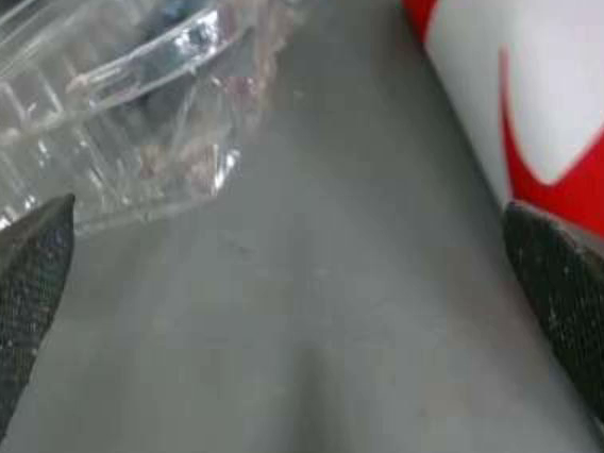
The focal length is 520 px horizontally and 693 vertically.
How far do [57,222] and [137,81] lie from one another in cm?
10.7

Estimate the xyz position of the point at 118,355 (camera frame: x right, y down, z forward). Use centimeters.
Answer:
(-5.0, 2.7, 13.9)

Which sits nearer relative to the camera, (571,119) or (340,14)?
(571,119)

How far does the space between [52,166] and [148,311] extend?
2.10 inches

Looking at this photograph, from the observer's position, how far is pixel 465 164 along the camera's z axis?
0.279m

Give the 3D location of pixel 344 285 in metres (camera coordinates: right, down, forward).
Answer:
(0.014, 0.016, 0.191)

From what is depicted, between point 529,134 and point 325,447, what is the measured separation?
13.7cm

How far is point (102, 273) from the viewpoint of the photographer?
0.151 meters

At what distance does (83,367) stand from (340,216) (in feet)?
0.370

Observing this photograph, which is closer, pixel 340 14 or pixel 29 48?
pixel 29 48

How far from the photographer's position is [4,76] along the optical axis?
17.9 centimetres

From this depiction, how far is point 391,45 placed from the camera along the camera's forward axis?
1.110ft

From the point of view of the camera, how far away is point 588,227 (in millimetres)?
200

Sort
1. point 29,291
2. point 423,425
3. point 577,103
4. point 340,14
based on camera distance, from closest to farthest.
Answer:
point 29,291
point 423,425
point 577,103
point 340,14

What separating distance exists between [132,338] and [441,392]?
4.01 inches

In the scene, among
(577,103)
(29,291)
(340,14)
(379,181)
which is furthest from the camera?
(340,14)

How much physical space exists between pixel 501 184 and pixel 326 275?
11.1cm

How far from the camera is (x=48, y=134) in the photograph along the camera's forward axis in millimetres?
172

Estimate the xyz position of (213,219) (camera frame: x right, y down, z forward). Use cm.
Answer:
(-3.2, -0.2, 18.3)

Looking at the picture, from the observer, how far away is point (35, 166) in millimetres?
163

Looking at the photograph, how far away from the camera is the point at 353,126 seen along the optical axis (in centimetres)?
25.8

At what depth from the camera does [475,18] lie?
0.866 feet

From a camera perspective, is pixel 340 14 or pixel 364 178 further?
pixel 340 14
